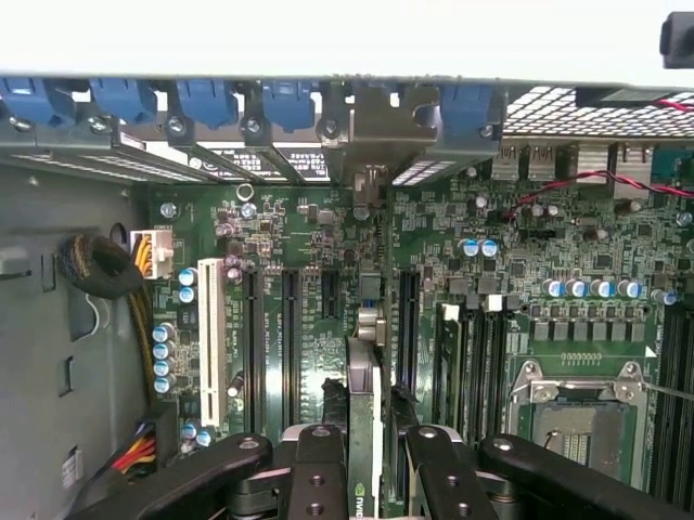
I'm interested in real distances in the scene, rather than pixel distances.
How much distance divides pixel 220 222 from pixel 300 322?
6.7 cm

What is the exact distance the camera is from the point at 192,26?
2.65 inches

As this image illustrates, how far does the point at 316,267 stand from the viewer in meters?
0.224

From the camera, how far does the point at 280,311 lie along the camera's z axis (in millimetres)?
226

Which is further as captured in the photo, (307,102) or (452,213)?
(452,213)

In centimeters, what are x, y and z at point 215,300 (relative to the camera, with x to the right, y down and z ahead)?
(-6.5, 1.8, 21.3)

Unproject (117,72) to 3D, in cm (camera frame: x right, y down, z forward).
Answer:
(-3.7, -3.2, 6.9)

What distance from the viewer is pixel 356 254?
0.224m

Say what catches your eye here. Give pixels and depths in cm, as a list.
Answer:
- motherboard (316, 271): 22.4 cm

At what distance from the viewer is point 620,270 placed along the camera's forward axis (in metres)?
0.225

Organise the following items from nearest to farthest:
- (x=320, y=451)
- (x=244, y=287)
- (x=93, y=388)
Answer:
(x=320, y=451)
(x=93, y=388)
(x=244, y=287)

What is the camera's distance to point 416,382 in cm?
22.9

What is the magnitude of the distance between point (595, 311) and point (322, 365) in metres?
0.149

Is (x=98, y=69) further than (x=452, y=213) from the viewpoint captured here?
No

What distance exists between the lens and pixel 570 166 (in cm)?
19.7

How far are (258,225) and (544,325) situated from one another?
0.521ft

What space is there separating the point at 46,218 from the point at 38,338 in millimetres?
44

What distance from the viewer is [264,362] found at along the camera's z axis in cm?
22.7
